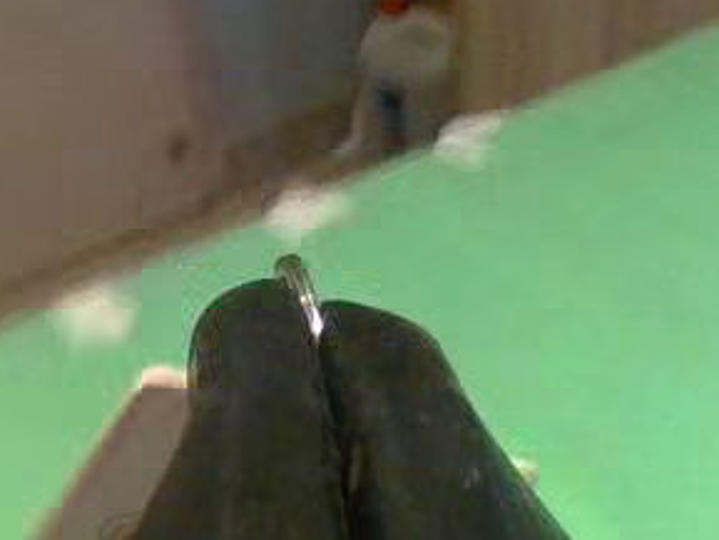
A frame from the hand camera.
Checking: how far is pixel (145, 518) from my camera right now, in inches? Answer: 2.9 in.
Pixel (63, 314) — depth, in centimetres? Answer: 51.3 cm.
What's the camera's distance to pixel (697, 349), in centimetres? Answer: 46.4 cm.
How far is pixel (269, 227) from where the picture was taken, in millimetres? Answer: 565 mm.
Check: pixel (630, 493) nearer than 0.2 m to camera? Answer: Nope.
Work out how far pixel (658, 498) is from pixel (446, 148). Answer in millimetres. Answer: 285 mm.
